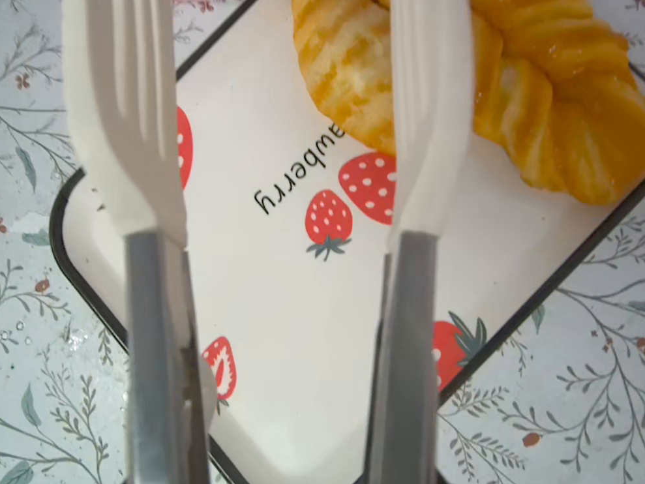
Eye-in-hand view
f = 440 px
Q: To centre the striped croissant near x=561, y=105, which direction would be counterproductive to pan, right or left?
A: left
Q: Which side should I shove the striped croissant near x=561, y=105 from, right or left, so it slides out of the frame across the closer side edge?
A: left
